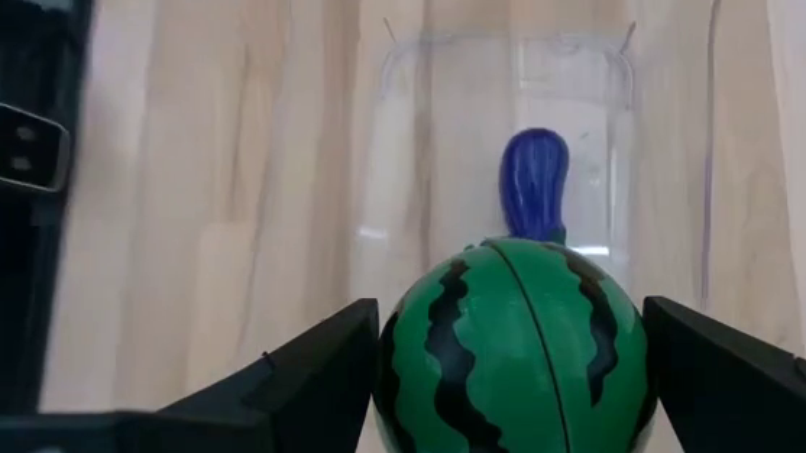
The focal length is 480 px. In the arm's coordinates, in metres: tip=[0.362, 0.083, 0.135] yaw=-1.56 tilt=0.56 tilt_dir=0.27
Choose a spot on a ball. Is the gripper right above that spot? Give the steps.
Ball: pixel (515, 395)
Going straight down, the gripper lands at: (505, 315)
Error right in the image ≈ 0.004 m
Error up in the image ≈ -0.013 m
Image right, in the arm's axes = (cos(yaw), sin(yaw)) = (cos(-1.56), sin(-1.56)) = (0.011, -1.000)
Image up, in the arm's axes = (-sin(yaw), cos(yaw)) = (1.000, 0.011)
Move = error right * image right + error up * image up = 0.004 * (0.011, -1.000) + (-0.013) * (1.000, 0.011) = (-0.013, -0.004) m
New position = tip + move = (0.362, 0.083) + (-0.013, -0.004) = (0.349, 0.079) m
Distance to move = sqrt((-0.013)^2 + (-0.004)^2) = 0.014 m
Lined up (within 0.02 m)? 0.014 < 0.02, so yes
